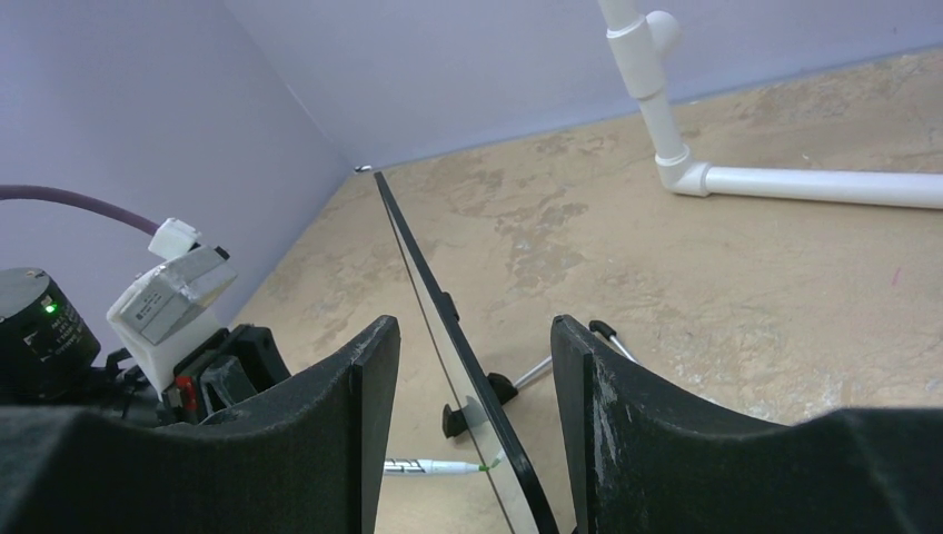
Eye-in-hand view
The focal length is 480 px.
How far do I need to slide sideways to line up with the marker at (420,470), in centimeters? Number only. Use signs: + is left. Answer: +5.1
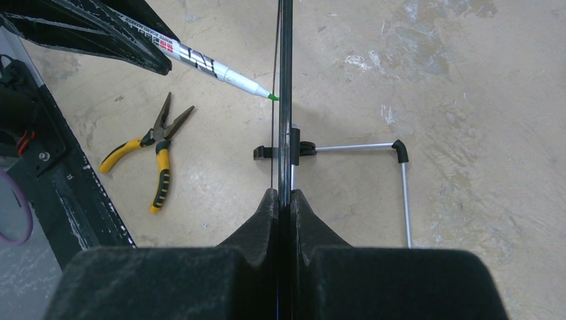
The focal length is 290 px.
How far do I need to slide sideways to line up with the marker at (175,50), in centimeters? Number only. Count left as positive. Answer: +6.5
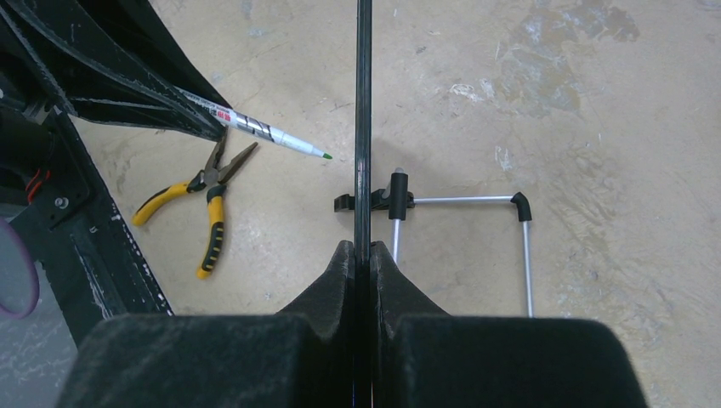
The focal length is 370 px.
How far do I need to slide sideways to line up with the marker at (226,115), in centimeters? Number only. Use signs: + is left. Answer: +8.5
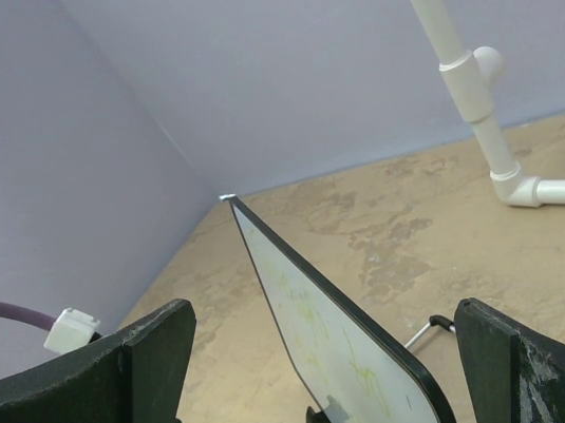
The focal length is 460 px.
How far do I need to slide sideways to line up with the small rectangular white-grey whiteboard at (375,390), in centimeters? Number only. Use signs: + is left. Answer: -2.4
